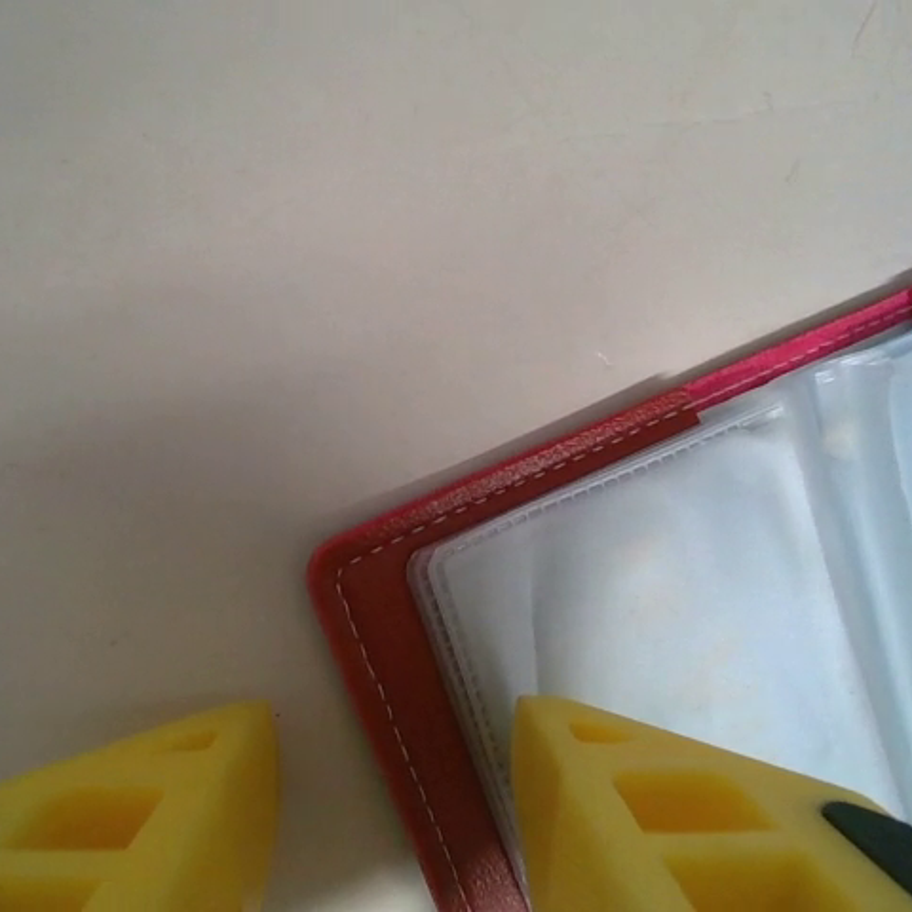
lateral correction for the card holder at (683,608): 42 mm to the right
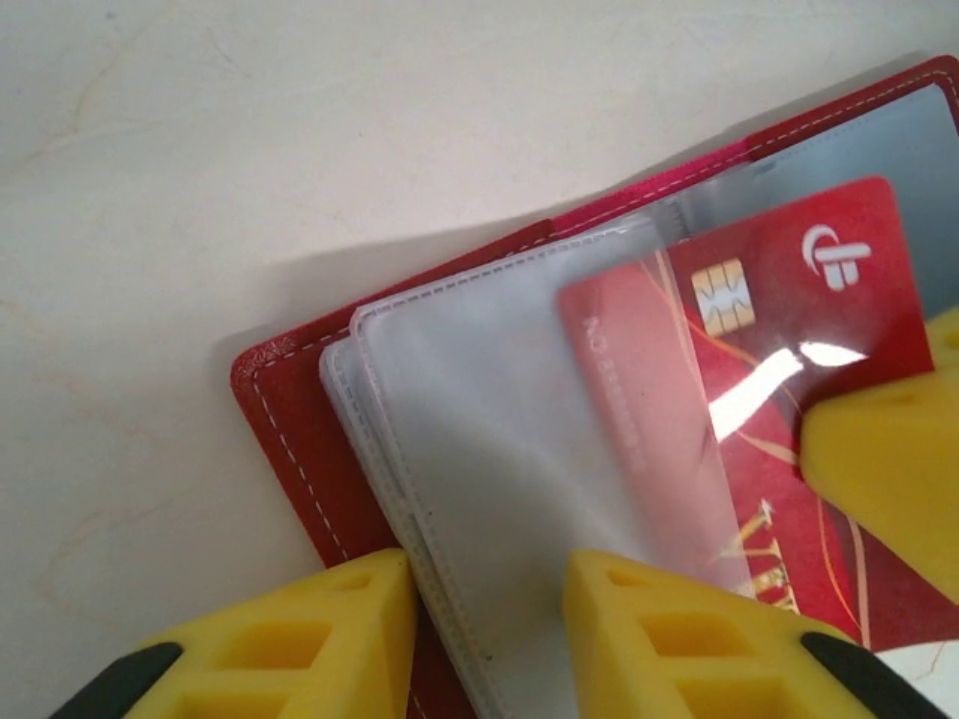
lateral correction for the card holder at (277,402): 32 mm to the left
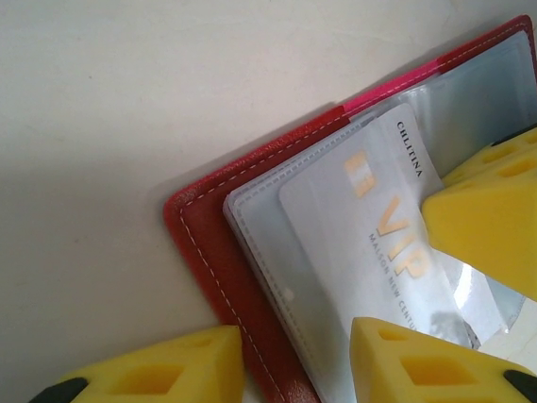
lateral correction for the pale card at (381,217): 25 mm to the right
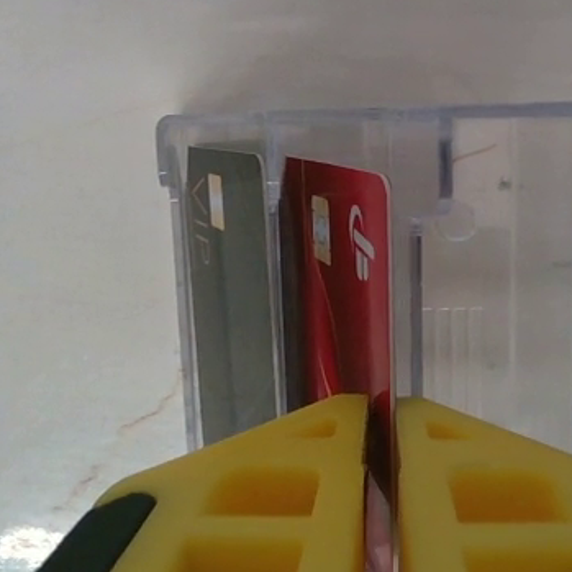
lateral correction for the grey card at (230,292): 31 mm to the left
